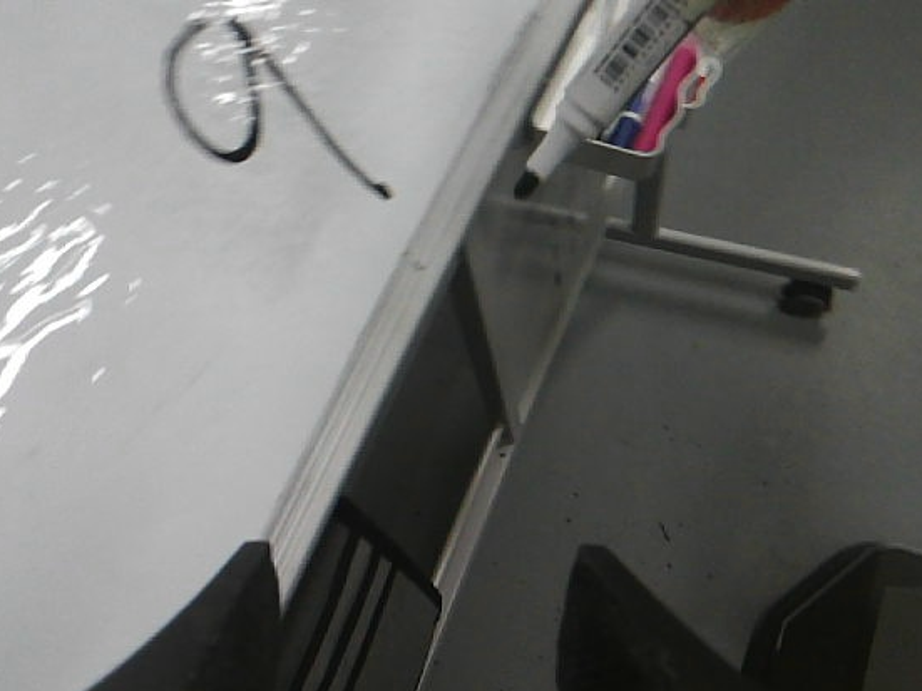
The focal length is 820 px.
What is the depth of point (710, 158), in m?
1.313
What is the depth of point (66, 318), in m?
0.255
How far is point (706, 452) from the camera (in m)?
1.120
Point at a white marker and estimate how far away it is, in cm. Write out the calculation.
Location: (589, 96)
Edge pixels: (582, 69), (623, 105)
Span in the image = √((623 - 582)² + (105 - 69)²) = 55 px
Physical span ≈ 1.4 cm
Depth = focal length · physical span / span in the image = 820 · 1.4 / 55 = 20.9 cm
